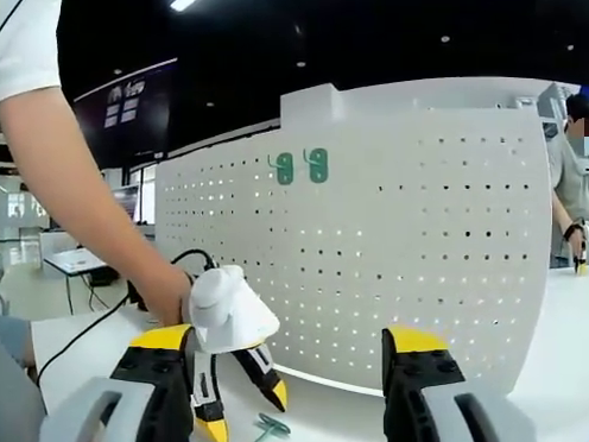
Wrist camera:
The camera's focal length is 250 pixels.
For the spot at (124,309) versus the spot at (87,189), closer to the camera is the spot at (87,189).
Along the viewing axis, the spot at (181,152) lies beyond the spot at (316,302) by 419.9 cm.
The distance from the camera to the spot at (424,252) is 25.6 cm.
The depth at the spot at (352,320) is 30.1 cm.
From the viewpoint of this photo, the spot at (274,125) is 348.0 cm away.
